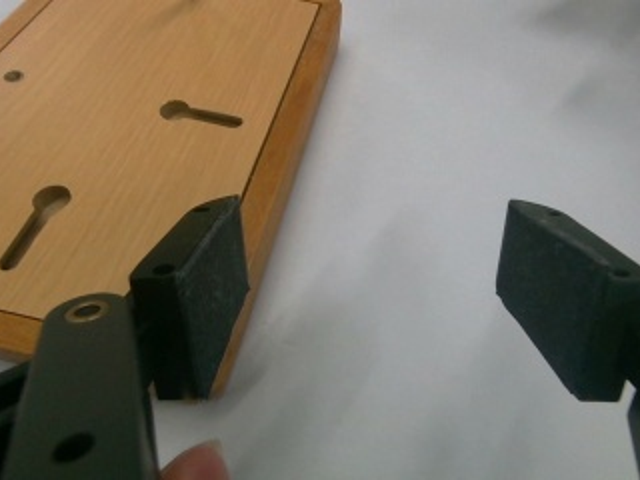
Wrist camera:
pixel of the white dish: not in frame
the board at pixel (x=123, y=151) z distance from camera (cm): 14.4
